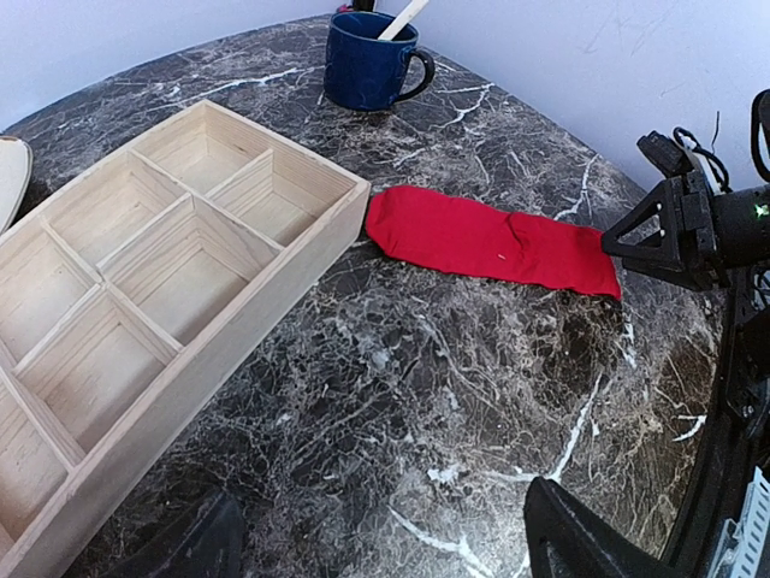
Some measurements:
Question: Which side of the frame, left or right, is free of the pale wooden six-compartment tray at <159, 265>?
Answer: Right.

Question: Suppose the pale wooden six-compartment tray at <159, 265> gets nudged to the left in the picture; would it end up more centred?
Answer: No.

